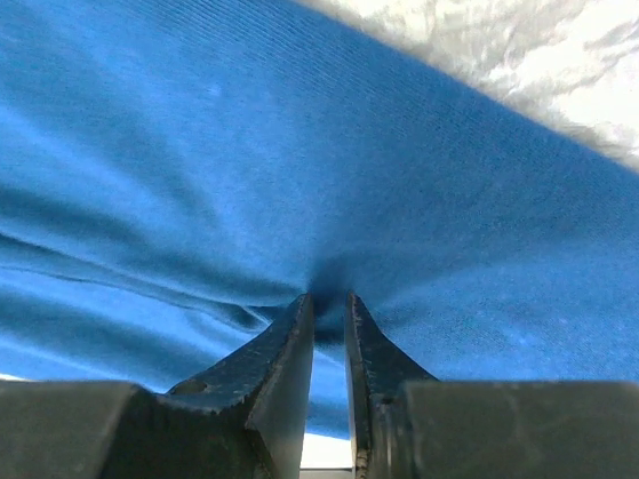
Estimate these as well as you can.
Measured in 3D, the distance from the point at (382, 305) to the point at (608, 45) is 10 centimetres.
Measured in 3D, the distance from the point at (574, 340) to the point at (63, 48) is 18 centimetres.
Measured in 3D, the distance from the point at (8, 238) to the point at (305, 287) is 10 centimetres.
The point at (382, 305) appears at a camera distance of 15 centimetres.
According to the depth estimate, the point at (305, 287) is 15 centimetres from the camera.
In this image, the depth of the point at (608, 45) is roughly 9 centimetres.
